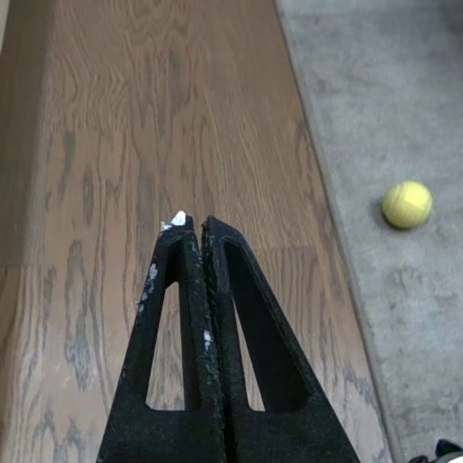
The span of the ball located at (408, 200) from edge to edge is 7 cm.
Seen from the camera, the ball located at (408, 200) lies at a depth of 77 cm.
